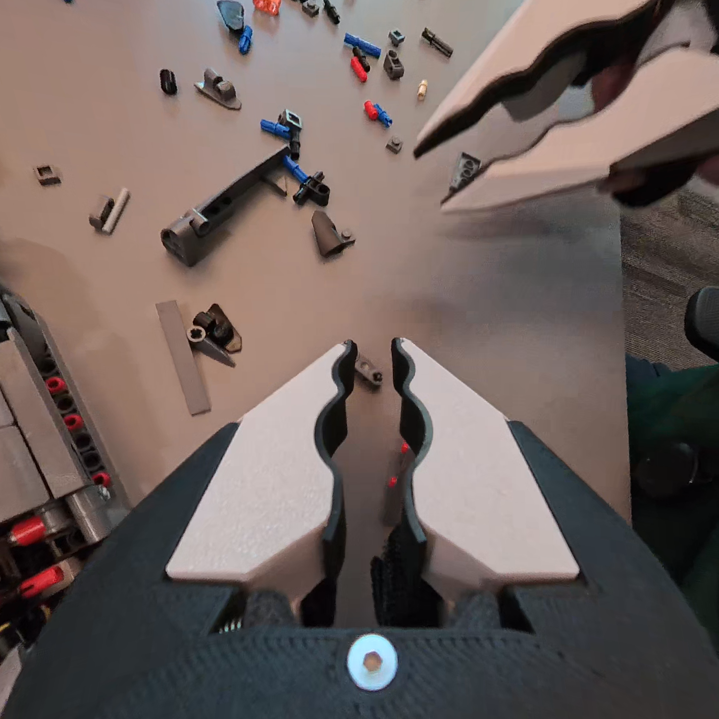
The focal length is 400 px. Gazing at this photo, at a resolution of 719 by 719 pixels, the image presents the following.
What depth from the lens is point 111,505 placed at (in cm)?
14.1

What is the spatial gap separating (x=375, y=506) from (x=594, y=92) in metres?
0.22

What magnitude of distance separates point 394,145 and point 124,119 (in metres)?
0.14

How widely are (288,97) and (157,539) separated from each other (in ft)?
0.82

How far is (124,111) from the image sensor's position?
0.694 ft

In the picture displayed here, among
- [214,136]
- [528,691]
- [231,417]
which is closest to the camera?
[528,691]

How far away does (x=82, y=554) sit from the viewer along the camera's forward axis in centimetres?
13.0

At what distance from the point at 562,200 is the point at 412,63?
13.6cm

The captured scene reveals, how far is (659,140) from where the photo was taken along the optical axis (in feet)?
0.47

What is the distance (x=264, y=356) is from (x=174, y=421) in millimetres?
46

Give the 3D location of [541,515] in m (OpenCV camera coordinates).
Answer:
(0.033, 0.028, 0.069)

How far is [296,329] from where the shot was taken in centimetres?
19.3

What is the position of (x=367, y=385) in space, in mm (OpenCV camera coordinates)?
(5, 14, 192)

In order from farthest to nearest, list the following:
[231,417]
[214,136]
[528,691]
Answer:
[214,136], [231,417], [528,691]

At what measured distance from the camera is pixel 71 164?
0.640ft

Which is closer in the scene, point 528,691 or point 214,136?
point 528,691

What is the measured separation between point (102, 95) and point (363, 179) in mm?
134

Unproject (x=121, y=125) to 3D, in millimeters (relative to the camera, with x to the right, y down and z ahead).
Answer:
(-115, -113, 209)

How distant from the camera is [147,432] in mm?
162

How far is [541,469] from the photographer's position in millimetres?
79

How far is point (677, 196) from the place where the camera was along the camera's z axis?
1.58 metres
